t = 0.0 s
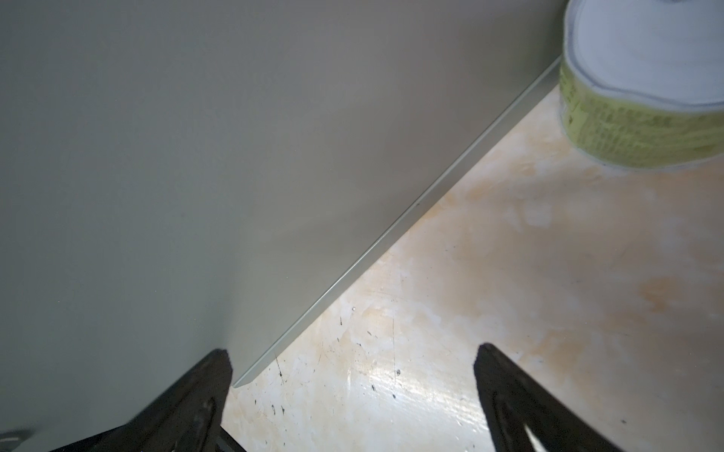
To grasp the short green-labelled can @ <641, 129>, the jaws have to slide right.
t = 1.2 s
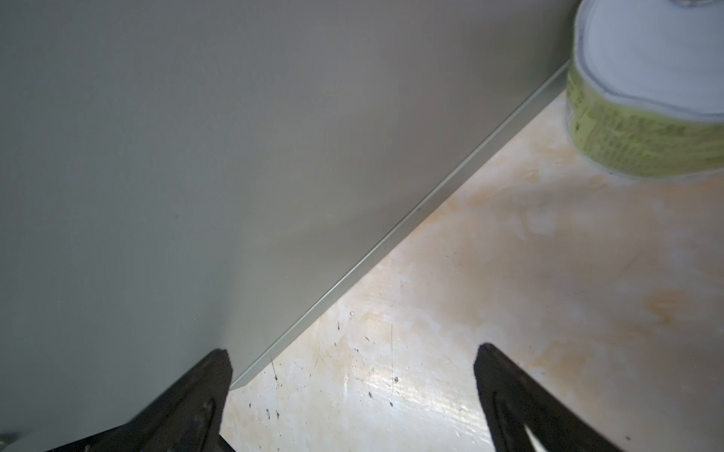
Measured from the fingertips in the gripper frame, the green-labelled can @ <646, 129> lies eleven centimetres right, seven centimetres up and three centimetres forward.
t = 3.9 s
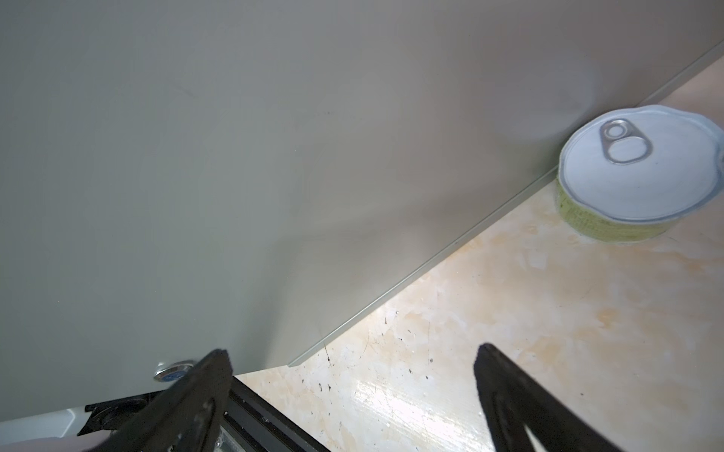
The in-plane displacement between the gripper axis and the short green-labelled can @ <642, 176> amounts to eighteen centimetres right and four centimetres up.
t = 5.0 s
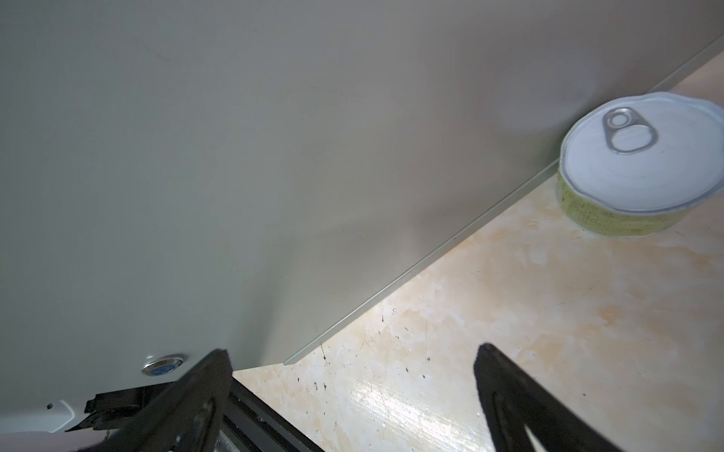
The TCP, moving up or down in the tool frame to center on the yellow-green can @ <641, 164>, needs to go four centimetres up.
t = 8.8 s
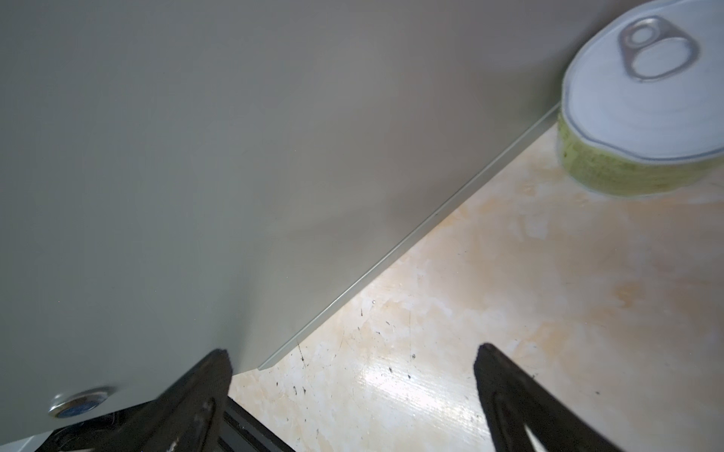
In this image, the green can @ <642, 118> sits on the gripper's right.
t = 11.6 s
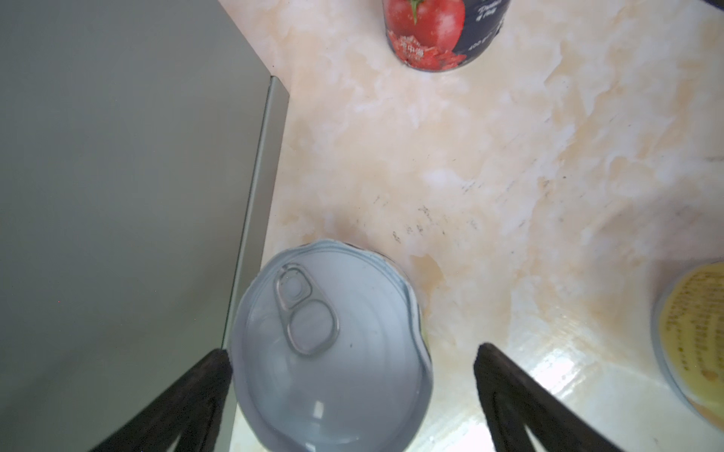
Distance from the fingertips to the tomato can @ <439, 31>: fifteen centimetres.
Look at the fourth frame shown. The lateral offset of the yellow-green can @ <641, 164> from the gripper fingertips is eighteen centimetres right.
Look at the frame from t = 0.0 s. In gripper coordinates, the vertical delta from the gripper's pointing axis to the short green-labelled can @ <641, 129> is seven centimetres up.
